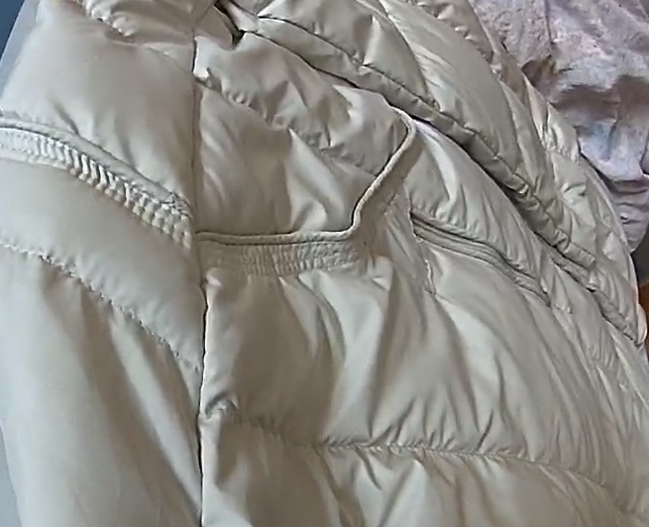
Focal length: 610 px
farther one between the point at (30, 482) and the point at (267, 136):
the point at (267, 136)
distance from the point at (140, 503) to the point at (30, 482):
2.0 cm
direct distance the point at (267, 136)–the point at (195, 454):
10.8 cm
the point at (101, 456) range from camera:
10.0 cm
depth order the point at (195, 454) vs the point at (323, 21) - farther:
the point at (323, 21)
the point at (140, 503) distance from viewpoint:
9.9 cm
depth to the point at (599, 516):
23.4 cm
